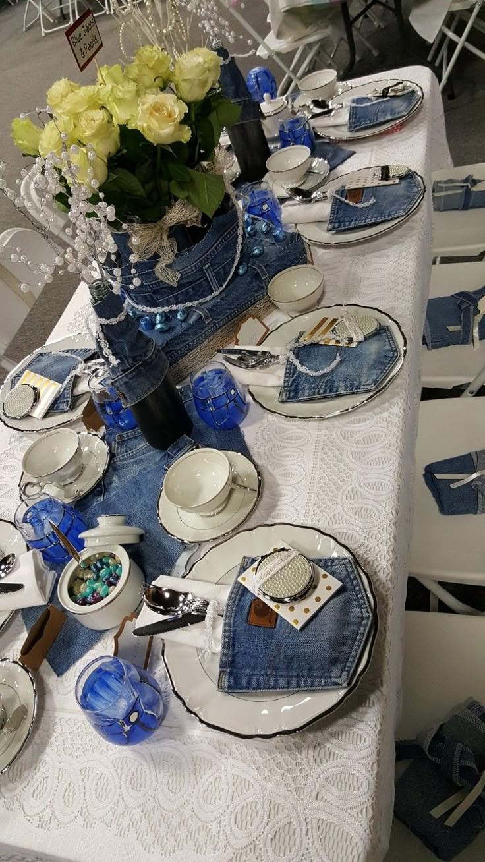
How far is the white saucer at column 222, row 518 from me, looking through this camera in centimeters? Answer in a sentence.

The white saucer at column 222, row 518 sits about 98.8 centimetres away.

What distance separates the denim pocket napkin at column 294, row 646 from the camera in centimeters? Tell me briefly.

About 82.4 centimetres from the camera.

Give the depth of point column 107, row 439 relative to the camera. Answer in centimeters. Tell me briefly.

117.0 centimetres, roughly.

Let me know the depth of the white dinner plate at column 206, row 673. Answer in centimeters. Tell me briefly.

Around 84.4 centimetres.

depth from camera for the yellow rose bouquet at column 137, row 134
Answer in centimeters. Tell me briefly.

Maybe 105.5 centimetres.

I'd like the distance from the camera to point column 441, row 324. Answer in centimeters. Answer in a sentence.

It's about 149.4 centimetres away.

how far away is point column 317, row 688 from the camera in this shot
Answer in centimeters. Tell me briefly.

Roughly 79.2 centimetres.

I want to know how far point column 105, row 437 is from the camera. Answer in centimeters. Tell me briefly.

Around 117.5 centimetres.

